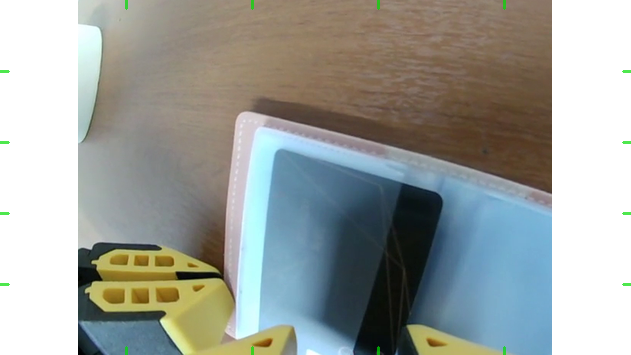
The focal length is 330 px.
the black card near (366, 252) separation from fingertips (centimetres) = 2.5
